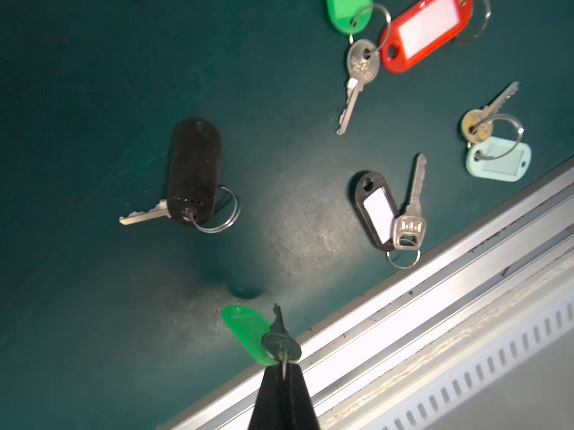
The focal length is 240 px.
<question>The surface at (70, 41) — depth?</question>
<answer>10.3 cm.</answer>
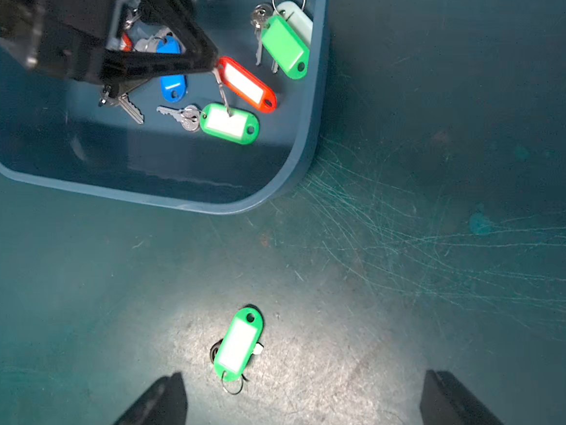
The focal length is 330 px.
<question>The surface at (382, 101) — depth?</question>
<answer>21.9 cm.</answer>
